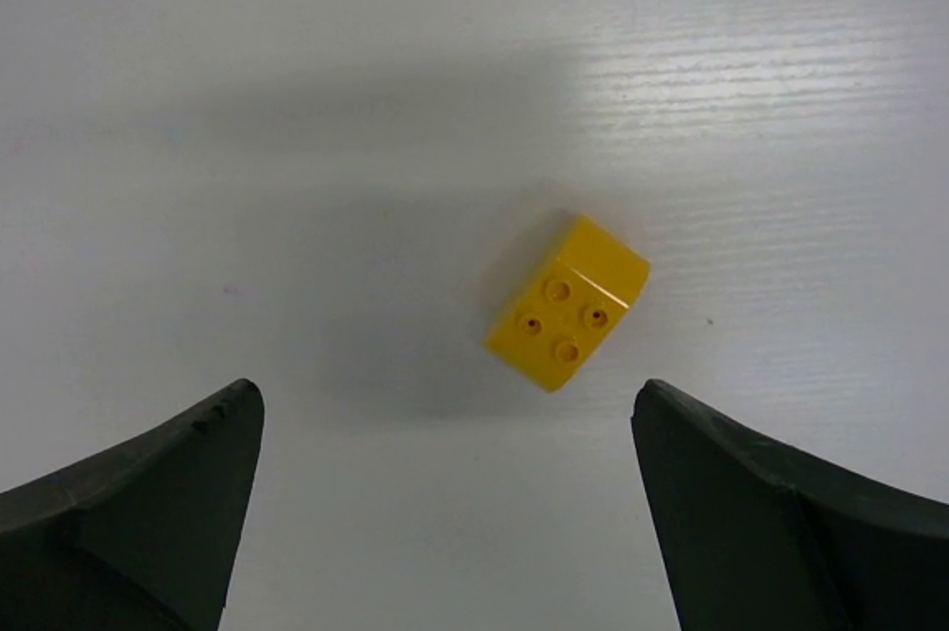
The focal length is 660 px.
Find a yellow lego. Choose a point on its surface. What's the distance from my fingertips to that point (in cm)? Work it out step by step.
Where the fingertips would meet: pixel (446, 394), depth ≈ 14.9 cm
Yellow lego: pixel (589, 279), depth ≈ 22.2 cm
Ahead = object depth - fingertip depth = 22.2 - 14.9 = 7.3 cm
Right of the fingertips ≈ 4.7 cm
Down from the fingertips ≈ -2.7 cm
Total distance = √(ahead² + right² + down²) = √(7.3² + 4.7² + (-2.7)²) = 9.1 cm
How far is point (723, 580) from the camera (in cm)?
10.0
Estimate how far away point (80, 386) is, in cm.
30.4
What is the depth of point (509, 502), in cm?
29.3
